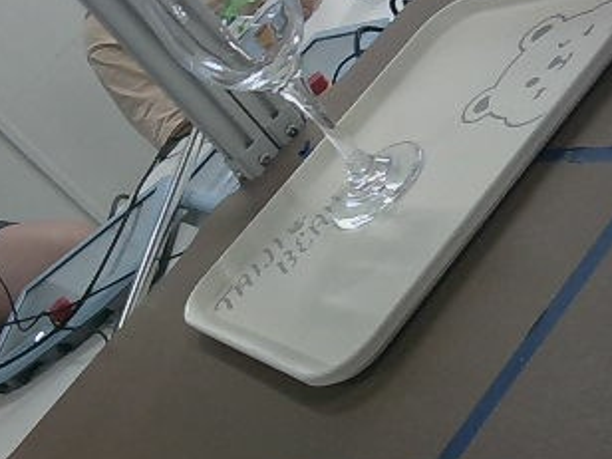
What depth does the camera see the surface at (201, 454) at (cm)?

48.4 cm

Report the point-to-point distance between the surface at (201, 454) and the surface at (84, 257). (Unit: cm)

75.9 cm

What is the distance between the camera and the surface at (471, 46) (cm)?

62.8 cm

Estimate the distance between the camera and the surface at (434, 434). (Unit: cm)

37.2 cm

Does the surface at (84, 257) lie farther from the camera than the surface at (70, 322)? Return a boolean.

True

